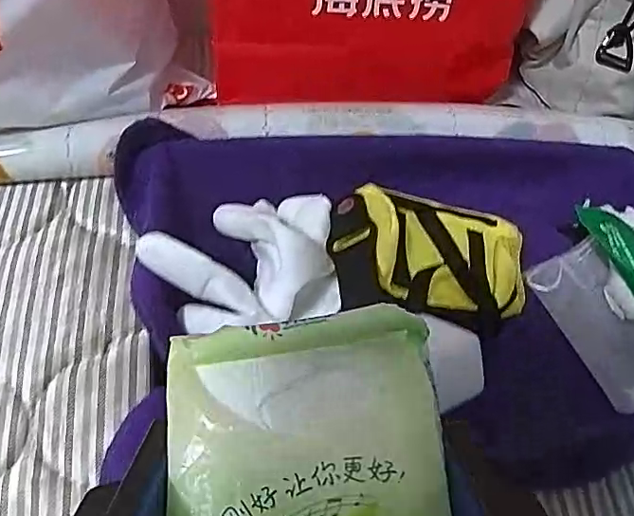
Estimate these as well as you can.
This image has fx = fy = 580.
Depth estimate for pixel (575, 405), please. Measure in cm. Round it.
28 cm
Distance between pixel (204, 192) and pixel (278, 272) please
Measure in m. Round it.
0.08 m
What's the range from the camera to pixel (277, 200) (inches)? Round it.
13 in
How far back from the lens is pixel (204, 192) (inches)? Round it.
13 in
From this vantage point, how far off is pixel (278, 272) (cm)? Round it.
28 cm
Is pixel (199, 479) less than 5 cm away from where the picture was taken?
No
